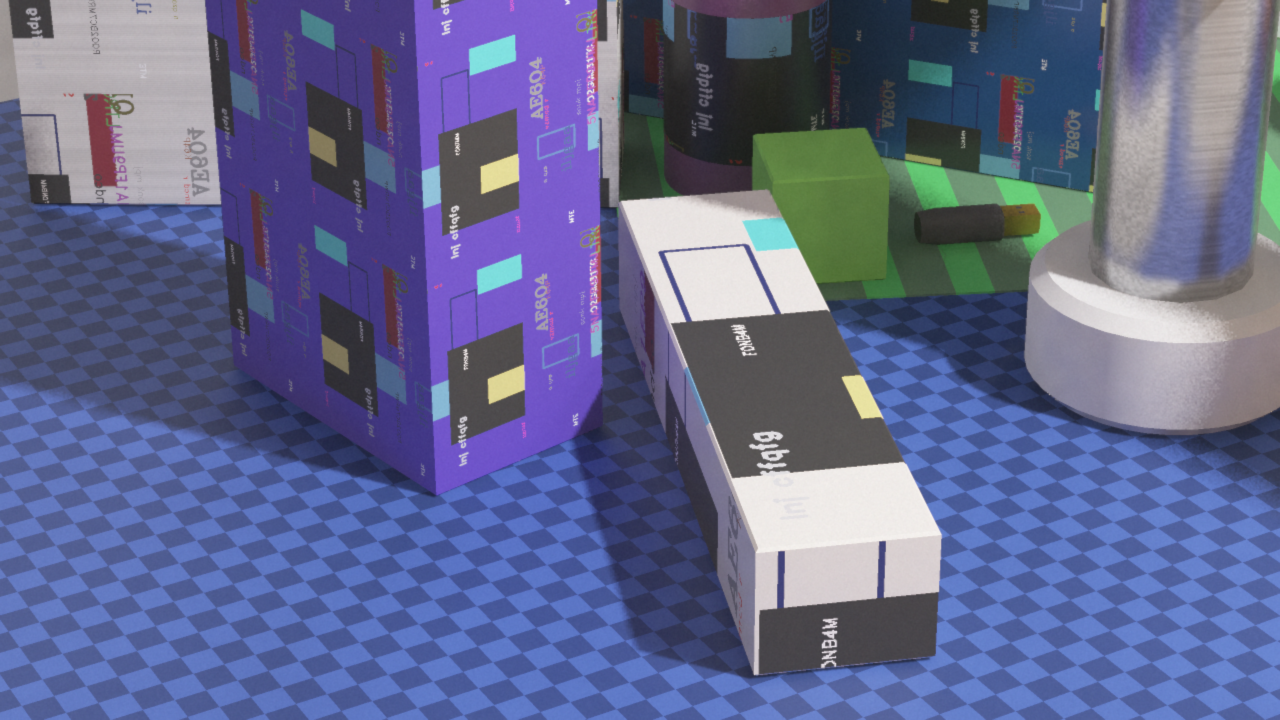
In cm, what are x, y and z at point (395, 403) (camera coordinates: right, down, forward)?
(-6.6, 1.2, 81.1)

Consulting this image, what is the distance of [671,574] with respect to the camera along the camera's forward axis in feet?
2.55

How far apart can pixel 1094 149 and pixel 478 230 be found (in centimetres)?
26.4

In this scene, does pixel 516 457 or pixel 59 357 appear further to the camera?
pixel 59 357

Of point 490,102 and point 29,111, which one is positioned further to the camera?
point 29,111

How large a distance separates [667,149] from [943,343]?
0.14m

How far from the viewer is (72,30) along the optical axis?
94.3cm

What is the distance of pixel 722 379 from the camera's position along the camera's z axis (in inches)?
31.12

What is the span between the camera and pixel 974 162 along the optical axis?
3.238 feet

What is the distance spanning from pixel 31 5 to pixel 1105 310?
0.35 metres

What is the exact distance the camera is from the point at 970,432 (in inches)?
33.06

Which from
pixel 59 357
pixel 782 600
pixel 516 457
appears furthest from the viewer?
pixel 59 357

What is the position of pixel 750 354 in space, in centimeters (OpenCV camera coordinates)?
(2.9, -0.1, 80.2)

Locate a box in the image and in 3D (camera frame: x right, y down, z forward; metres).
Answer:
(776, 437), at (0.035, 0.020, 0.763)

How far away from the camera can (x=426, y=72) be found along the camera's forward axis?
754 mm

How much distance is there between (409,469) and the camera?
32.15 inches

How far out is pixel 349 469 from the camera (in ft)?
2.70
